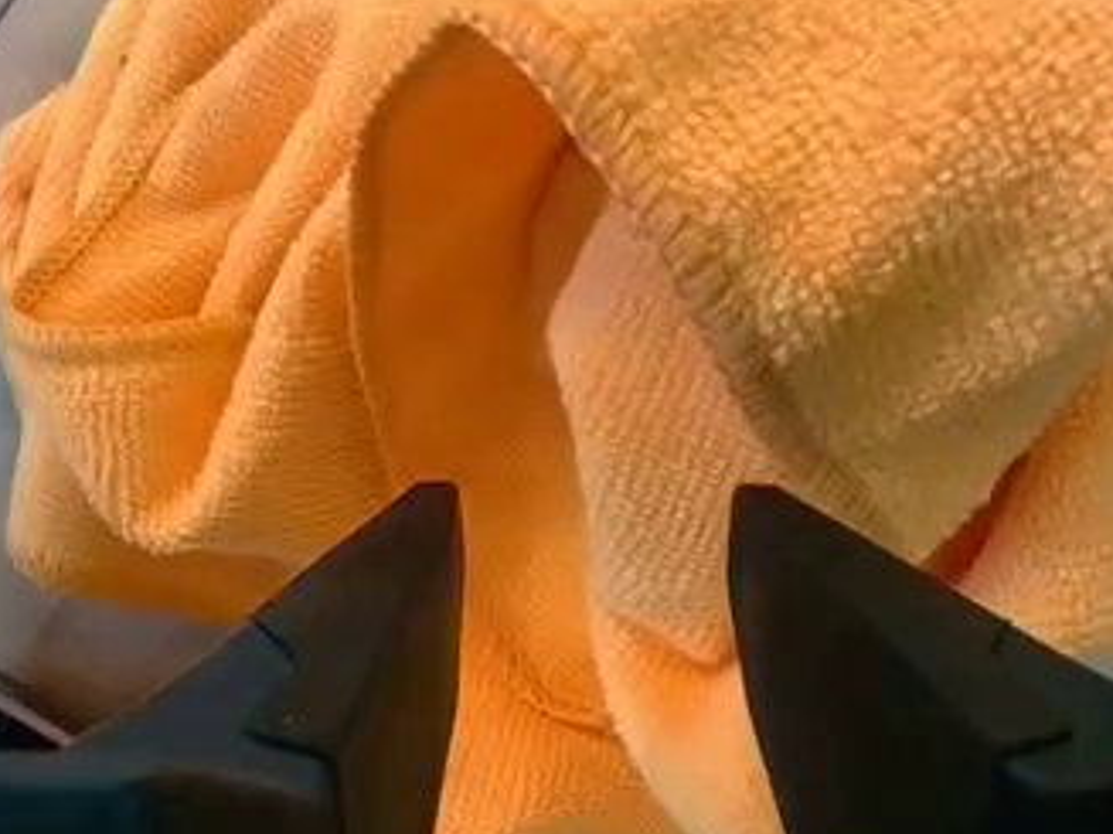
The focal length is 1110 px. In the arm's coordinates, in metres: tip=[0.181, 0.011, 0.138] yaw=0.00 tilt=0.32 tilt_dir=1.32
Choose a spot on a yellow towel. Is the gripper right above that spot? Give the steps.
Yellow towel: pixel (519, 294)
Where the gripper would land: (544, 457)
Error right in the image ≈ -0.004 m
Error up in the image ≈ 0.026 m
Image right, in the arm's axes = (cos(yaw), sin(yaw)) = (cos(0.00), sin(0.00)) = (1.000, 0.000)
Image up, in the arm's axes = (-sin(yaw), cos(yaw)) = (0.000, 1.000)
Move = error right * image right + error up * image up = -0.004 * (1.000, 0.000) + 0.026 * (0.000, 1.000) = (-0.004, 0.026) m
New position = tip + move = (0.181, 0.011) + (-0.004, 0.026) = (0.177, 0.037) m
Distance to move = sqrt((-0.004)^2 + 0.026^2) = 0.026 m
Lined up (within 0.02 m)? 0.026 >= 0.02, so no
